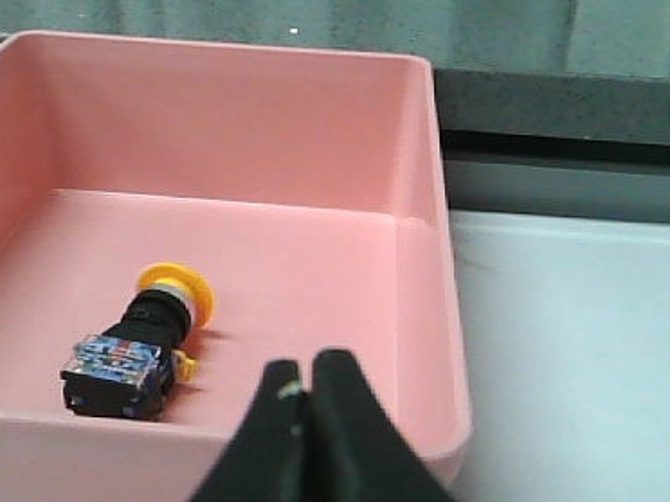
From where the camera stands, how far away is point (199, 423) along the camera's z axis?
1.195 feet

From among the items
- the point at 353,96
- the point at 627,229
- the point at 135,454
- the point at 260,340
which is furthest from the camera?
the point at 627,229

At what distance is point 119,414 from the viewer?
34.2cm

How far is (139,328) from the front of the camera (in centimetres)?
37.1

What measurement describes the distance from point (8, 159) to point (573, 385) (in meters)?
0.31

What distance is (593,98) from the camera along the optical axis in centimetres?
49.4

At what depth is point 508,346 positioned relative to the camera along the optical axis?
0.43 metres

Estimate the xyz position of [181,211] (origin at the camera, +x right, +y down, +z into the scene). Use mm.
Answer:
(-92, -24, 526)

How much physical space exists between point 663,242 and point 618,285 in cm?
6.3

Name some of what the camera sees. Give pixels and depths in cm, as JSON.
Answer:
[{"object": "button", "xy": [141, 340], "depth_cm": 36.2}]

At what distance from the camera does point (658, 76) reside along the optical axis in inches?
19.49

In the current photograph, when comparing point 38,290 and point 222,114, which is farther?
point 222,114

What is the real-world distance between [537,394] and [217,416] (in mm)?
143

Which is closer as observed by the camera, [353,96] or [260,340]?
[260,340]

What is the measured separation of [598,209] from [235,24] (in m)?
0.25

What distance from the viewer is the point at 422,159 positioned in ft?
1.40

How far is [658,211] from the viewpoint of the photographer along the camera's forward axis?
1.754 feet

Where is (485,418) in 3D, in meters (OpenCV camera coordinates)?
(0.064, 0.071, 0.388)
